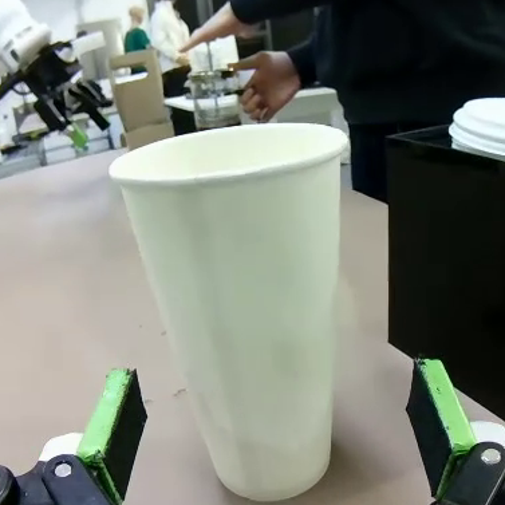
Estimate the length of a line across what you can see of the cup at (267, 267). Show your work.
Physical span: about 15.8 cm
Endpoints: (218, 129), (330, 446)
Span in the image = sqrt((330 - 218)^2 + (446 - 129)^2) = 336 px
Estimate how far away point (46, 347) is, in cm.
37.2
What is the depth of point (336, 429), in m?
0.260
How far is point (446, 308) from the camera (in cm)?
26.0
